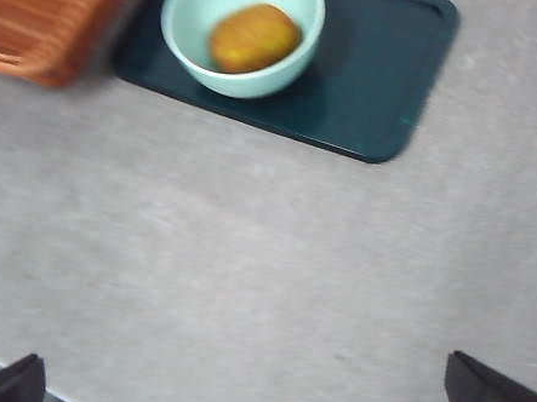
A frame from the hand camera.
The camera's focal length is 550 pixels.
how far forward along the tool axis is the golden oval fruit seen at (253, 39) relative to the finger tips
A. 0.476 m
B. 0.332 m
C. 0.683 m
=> B.
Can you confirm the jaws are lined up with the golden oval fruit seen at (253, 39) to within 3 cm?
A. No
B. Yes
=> A.
